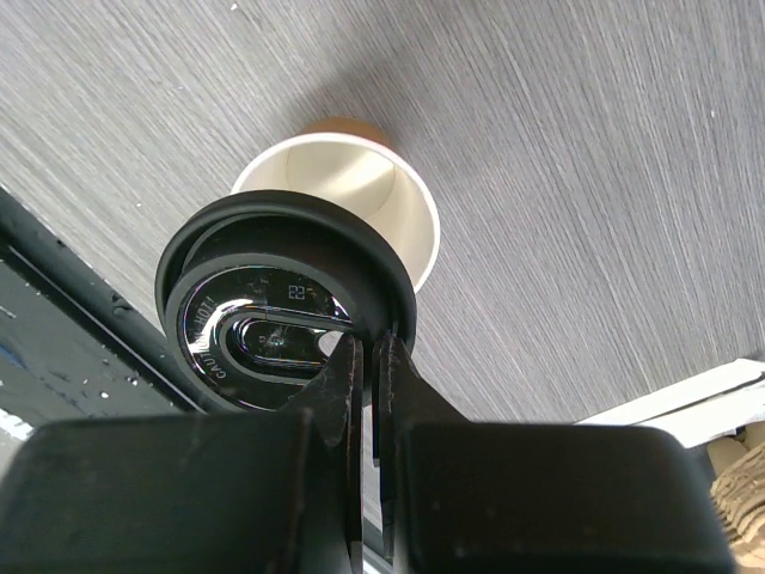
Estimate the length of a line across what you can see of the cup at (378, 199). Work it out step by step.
True size ~ 7.3 cm
Edges: (274, 144), (439, 232)
Apparent size = sqrt((439 - 274)**2 + (232 - 144)**2) = 187 px
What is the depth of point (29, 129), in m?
0.252
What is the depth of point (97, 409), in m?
0.362
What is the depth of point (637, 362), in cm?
36.7
